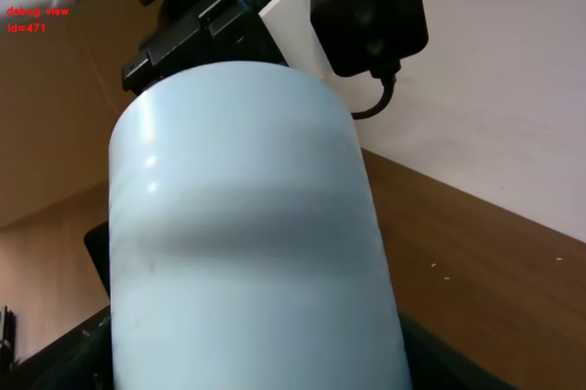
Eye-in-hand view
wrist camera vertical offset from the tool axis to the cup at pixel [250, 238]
3.5 cm up.
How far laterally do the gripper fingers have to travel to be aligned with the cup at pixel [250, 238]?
0.1 cm to the right.
